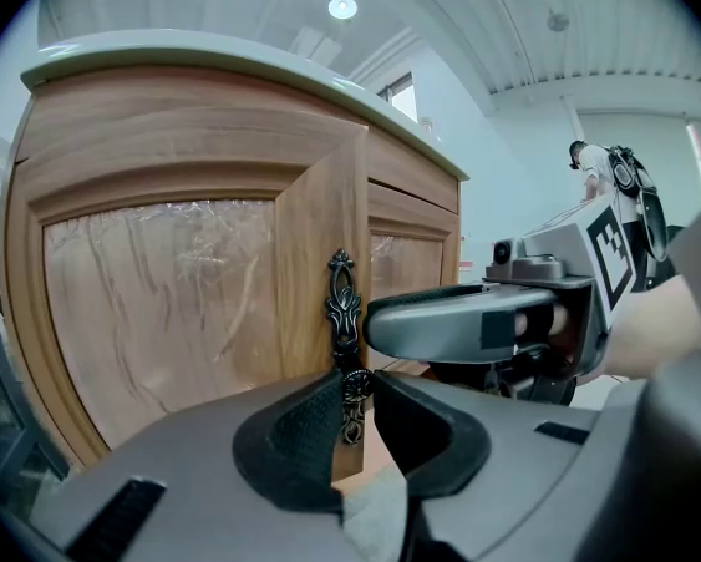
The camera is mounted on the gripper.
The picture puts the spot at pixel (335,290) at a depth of 10 cm.
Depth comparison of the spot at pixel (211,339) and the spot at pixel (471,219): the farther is the spot at pixel (471,219).
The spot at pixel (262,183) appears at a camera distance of 10 cm.
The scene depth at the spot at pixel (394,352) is 10 cm.
